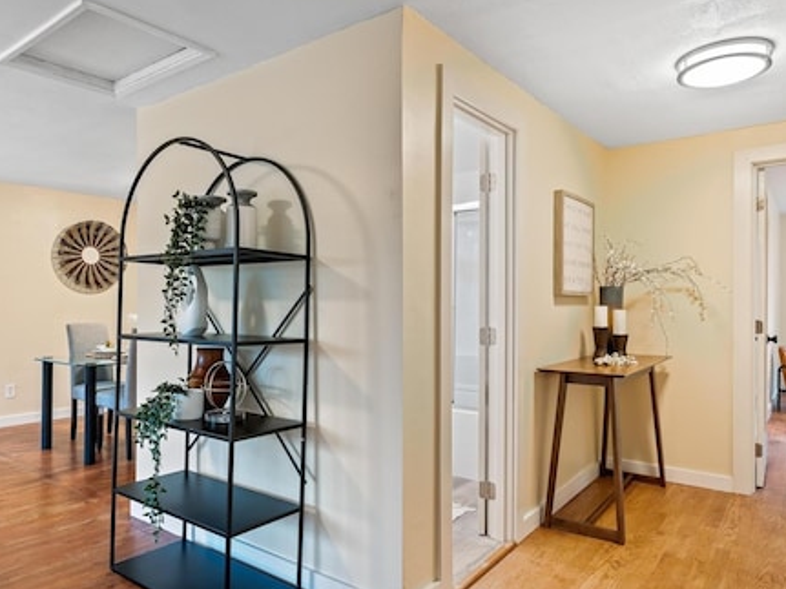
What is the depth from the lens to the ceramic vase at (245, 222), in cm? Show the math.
Opposite edges: (242, 189), (242, 247)
True size across the line of sight: about 24.7 cm
Apparent size = 247 - 189 = 58 px
Focal length: about 570 px
Depth = focal length * true size / apparent size = 570 * 24.7 / 58 = 242.7 cm
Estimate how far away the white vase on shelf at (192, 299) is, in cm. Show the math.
Opposite edges: (191, 266), (191, 337)
True size across the line of sight: about 29.2 cm
Apparent size = 337 - 266 = 71 px
Depth = focal length * true size / apparent size = 570 * 29.2 / 71 = 234.4 cm
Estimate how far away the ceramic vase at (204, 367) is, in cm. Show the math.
Opposite edges: (211, 347), (198, 388)
True size across the line of sight: about 18.0 cm
Apparent size = sqrt((211 - 198)^2 + (388 - 347)^2) = 43 px
Depth = focal length * true size / apparent size = 570 * 18.0 / 43 = 238.6 cm
